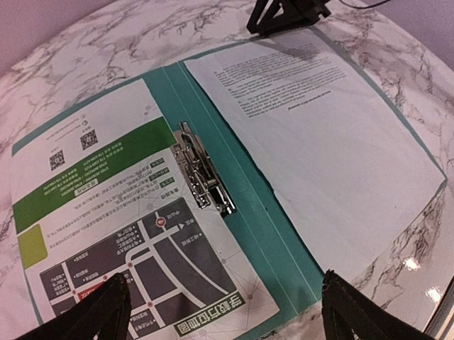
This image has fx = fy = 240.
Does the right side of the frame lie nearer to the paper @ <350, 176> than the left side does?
Yes
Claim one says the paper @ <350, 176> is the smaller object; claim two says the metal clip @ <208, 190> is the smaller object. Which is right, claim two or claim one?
Claim two
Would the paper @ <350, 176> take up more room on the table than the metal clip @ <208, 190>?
Yes
